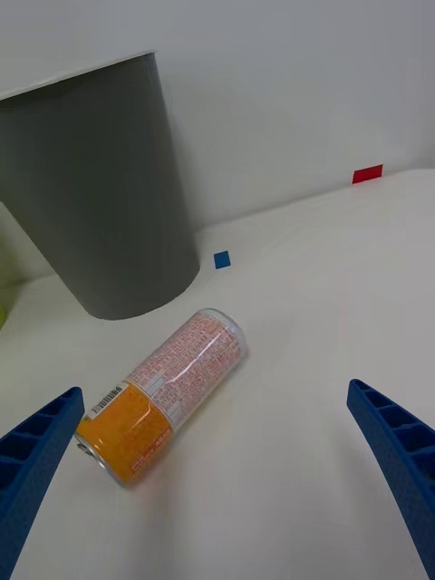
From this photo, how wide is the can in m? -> ~0.050 m
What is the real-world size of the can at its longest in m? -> ~0.132 m
